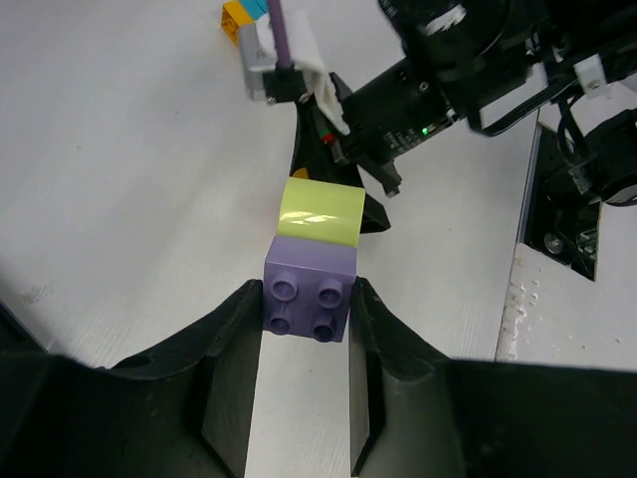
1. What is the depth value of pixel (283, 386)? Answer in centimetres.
35.3 centimetres
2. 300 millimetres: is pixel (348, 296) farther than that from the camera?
No
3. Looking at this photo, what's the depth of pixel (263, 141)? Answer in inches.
16.5 inches
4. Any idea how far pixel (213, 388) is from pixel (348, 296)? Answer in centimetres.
6.3 centimetres
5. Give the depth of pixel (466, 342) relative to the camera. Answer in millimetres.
422 millimetres
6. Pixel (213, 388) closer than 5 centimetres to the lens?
No
